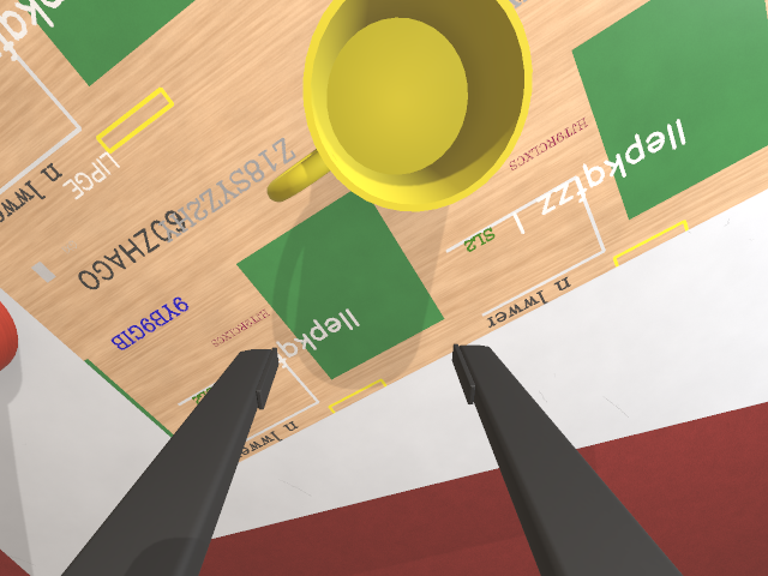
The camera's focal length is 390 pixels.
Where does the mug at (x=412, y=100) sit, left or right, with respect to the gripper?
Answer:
Right, judging by the image.
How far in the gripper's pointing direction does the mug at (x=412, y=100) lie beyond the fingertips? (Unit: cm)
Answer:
Roughly 16.4 centimetres.
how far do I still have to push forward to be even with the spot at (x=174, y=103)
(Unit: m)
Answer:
The spot at (x=174, y=103): 0.166 metres.
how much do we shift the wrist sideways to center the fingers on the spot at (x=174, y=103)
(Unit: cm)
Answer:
Looks like 10.6 centimetres to the left.
